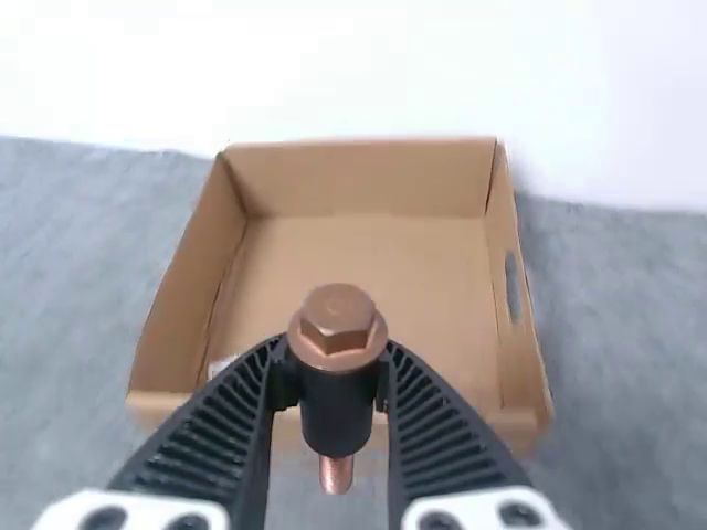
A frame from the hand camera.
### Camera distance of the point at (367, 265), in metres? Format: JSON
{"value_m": 0.356}

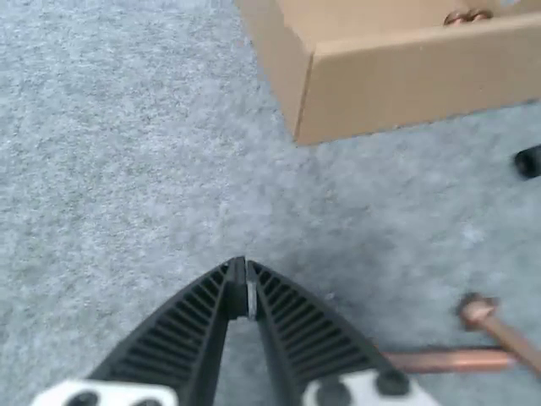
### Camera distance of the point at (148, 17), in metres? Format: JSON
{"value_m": 0.283}

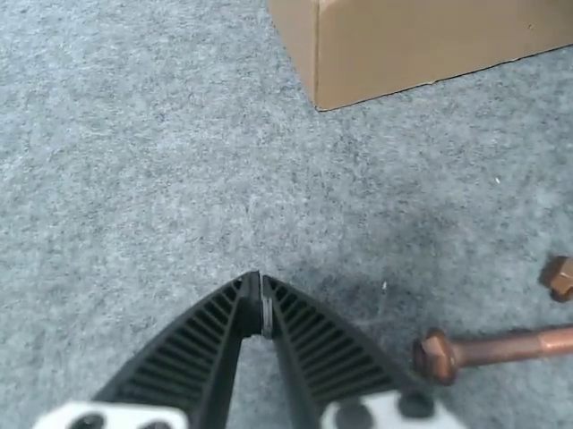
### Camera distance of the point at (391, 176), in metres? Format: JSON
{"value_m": 0.201}

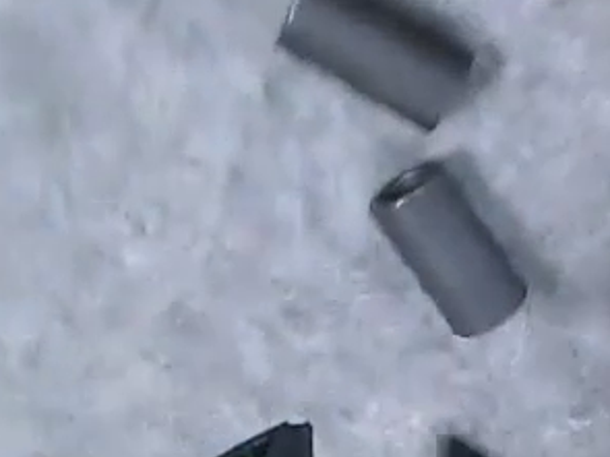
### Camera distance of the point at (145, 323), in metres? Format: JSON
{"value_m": 0.208}

